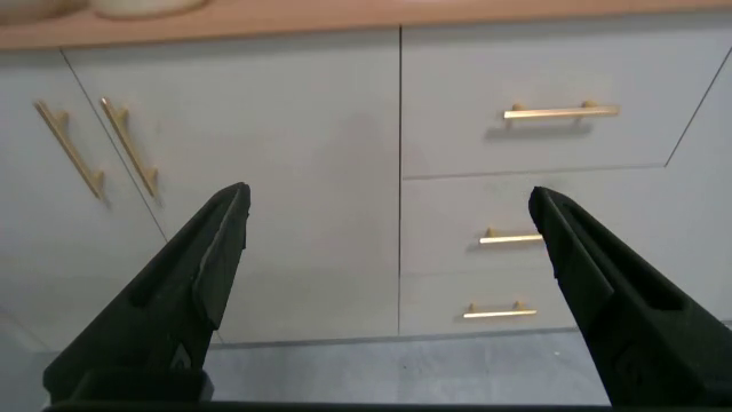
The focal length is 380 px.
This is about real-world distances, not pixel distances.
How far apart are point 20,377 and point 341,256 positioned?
2.519 feet

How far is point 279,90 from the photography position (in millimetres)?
440

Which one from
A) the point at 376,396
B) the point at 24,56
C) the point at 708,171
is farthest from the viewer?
the point at 376,396

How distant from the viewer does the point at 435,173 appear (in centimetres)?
52.6

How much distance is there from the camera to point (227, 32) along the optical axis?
386 millimetres

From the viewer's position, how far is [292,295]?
0.710 m

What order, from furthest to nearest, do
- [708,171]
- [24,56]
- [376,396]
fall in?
[376,396]
[708,171]
[24,56]

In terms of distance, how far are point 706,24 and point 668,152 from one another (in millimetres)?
177

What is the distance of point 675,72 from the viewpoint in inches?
17.60

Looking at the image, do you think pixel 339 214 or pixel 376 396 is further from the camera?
pixel 376 396

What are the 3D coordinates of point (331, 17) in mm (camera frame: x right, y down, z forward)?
(-35, -193, 380)

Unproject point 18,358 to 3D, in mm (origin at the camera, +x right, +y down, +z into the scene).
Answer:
(-740, 325, 789)

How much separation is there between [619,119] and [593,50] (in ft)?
0.378

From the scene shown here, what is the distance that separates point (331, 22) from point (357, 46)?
0.129 feet

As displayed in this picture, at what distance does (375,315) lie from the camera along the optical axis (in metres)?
0.748

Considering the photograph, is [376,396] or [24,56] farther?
[376,396]

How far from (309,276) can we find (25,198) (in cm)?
44.8

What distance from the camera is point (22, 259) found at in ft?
2.139

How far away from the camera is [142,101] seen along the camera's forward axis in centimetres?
44.7

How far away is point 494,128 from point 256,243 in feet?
1.325

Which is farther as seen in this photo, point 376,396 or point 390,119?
point 376,396

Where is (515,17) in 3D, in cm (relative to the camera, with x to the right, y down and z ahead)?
(15.5, -19.6, 38.5)

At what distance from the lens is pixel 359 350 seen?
2.876 ft
